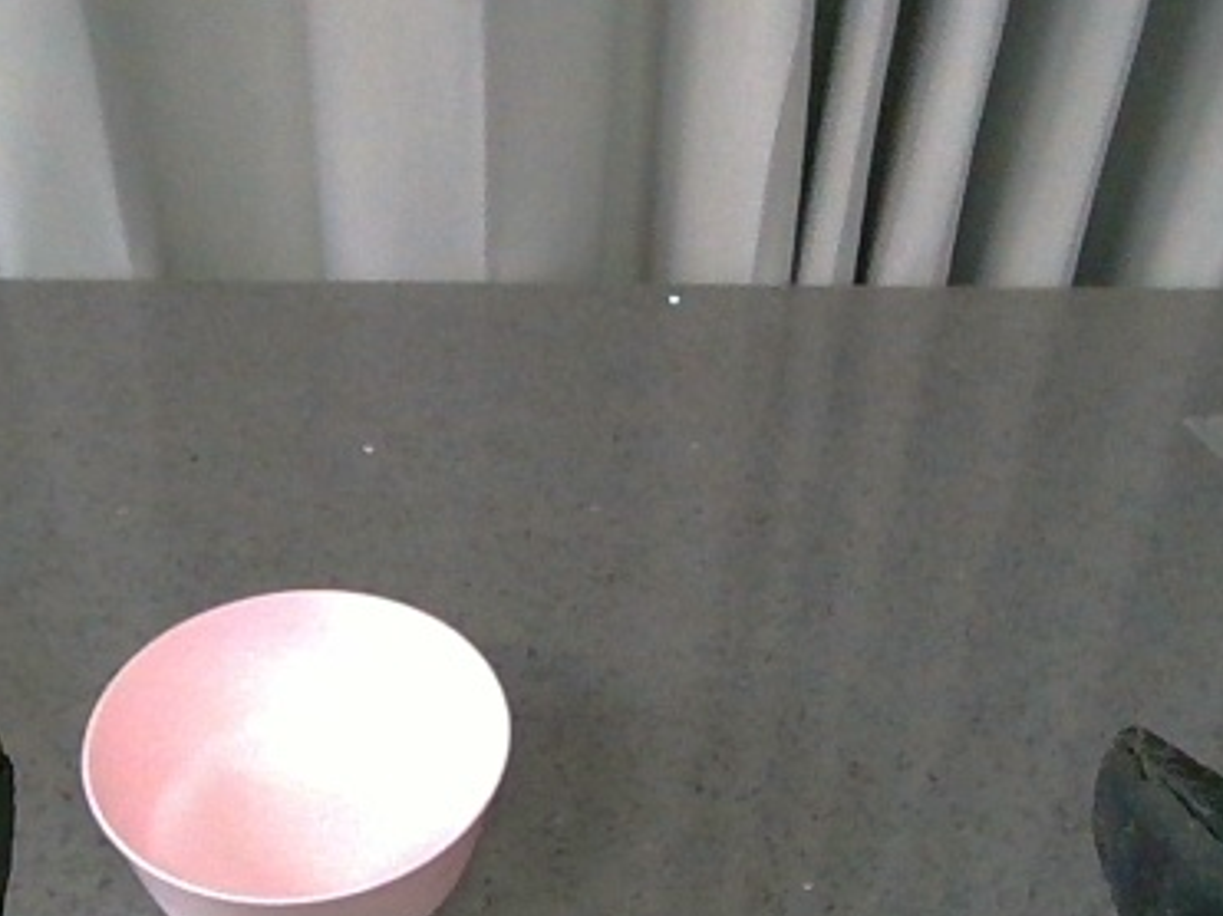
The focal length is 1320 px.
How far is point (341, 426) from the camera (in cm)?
60.0
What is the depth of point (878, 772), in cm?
41.8
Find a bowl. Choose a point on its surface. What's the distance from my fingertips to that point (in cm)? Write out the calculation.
Where the fingertips would meet: pixel (549, 768), depth ~ 10.0 cm
Bowl: pixel (295, 756), depth ~ 42.3 cm
Forward = object depth - fingertip depth = 42.3 - 10.0 = 32.3 cm
Right of the fingertips ~ -5.6 cm
Down from the fingertips ~ 6.8 cm
Straight-line distance = sqrt(forward**2 + right**2 + down**2) = sqrt(32.3**2 + (-5.6)**2 + 6.8**2) = 33.5 cm
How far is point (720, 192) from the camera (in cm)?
68.3
